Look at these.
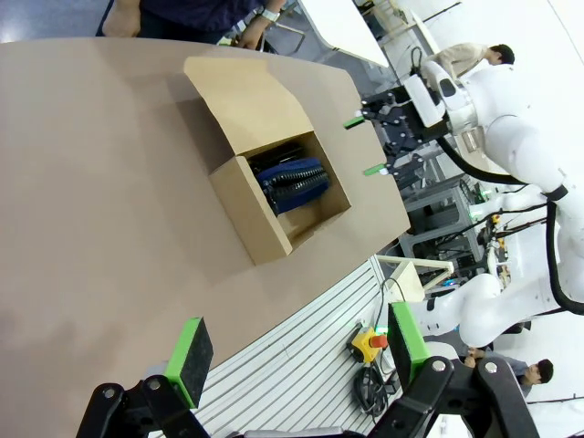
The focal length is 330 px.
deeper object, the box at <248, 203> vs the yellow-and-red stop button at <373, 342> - The yellow-and-red stop button.
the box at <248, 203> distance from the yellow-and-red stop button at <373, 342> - 58.7 cm.
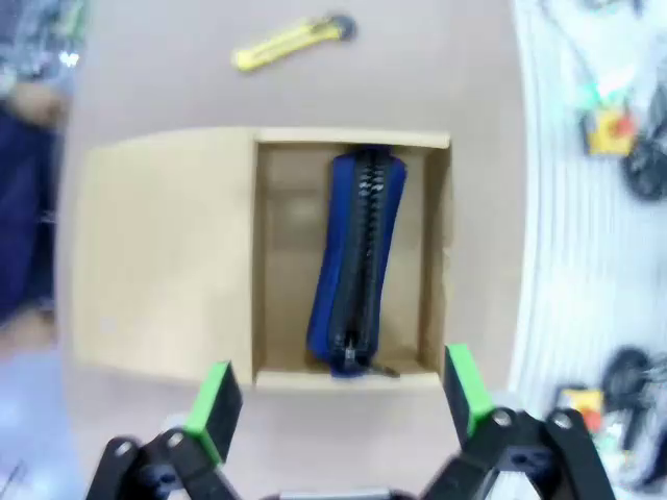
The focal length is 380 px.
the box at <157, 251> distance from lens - 32.9 cm.
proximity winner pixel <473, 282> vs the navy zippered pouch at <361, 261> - The navy zippered pouch at <361, 261>.
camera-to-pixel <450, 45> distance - 40.9 cm.
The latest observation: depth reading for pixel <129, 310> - 33.2 cm.
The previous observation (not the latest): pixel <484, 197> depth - 261.8 cm.
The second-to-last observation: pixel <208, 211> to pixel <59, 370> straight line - 34.5 cm.
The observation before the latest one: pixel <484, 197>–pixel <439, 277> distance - 161.5 cm.
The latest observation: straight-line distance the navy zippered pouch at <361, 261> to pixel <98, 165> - 29.0 cm.
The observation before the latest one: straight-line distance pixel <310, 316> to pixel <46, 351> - 64.1 cm.
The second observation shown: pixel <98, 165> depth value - 33.7 cm.
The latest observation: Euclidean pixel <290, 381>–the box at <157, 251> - 17.4 cm.
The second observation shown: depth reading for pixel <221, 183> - 32.4 cm.
